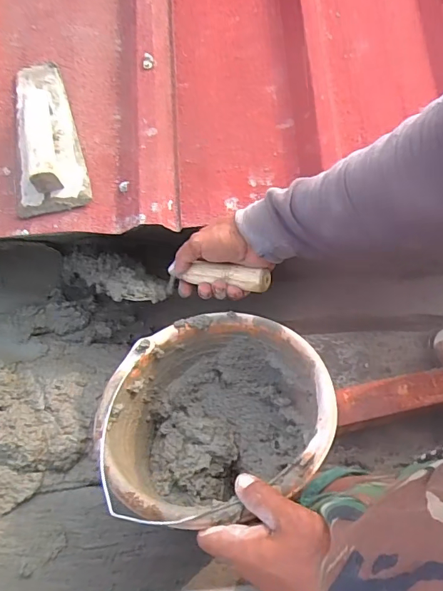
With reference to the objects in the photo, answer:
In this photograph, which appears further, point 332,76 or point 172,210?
point 332,76

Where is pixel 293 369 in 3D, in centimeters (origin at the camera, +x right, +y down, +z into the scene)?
(8.8, 9.1, 55.0)

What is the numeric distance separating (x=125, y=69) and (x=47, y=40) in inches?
4.76

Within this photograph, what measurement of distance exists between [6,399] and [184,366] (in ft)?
0.85

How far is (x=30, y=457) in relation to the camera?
23.30 inches

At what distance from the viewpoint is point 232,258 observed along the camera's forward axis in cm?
55.8

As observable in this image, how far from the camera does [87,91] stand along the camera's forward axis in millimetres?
635

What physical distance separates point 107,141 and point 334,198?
35.2 cm

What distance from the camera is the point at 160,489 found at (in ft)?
1.70

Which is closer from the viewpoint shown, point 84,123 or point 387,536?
point 387,536

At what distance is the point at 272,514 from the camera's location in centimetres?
37.5

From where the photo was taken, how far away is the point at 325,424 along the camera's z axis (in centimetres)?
46.8

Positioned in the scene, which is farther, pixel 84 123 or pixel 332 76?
pixel 332 76

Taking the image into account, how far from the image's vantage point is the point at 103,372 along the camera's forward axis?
0.68m

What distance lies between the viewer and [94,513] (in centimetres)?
59.1

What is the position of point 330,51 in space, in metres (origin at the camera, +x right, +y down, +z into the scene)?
(0.171, -0.385, 0.707)

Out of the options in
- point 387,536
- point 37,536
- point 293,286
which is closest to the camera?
point 387,536

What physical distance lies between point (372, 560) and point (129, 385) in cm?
38.3

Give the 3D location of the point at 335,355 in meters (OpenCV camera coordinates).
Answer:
(0.195, 0.102, 0.766)

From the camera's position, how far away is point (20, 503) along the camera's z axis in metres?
0.58

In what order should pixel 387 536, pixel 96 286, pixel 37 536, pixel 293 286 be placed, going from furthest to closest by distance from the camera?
pixel 293 286
pixel 96 286
pixel 37 536
pixel 387 536

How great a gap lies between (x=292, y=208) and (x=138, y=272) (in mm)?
279

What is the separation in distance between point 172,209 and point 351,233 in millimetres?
266
